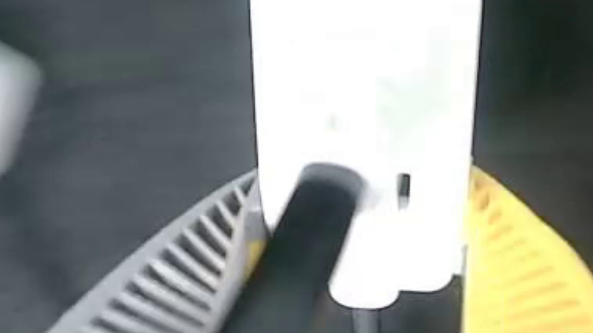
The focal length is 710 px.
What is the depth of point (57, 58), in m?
0.139
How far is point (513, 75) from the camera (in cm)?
13.7
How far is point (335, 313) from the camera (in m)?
0.158
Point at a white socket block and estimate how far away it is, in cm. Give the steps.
Pixel: (366, 28)
Edge pixels: (257, 126), (471, 126)
Apparent size = 471 - 257 = 214 px
Actual size ~ 3.2 cm
Distance from the camera = focal length * actual size / apparent size = 710 * 3.2 / 214 = 10.6 cm
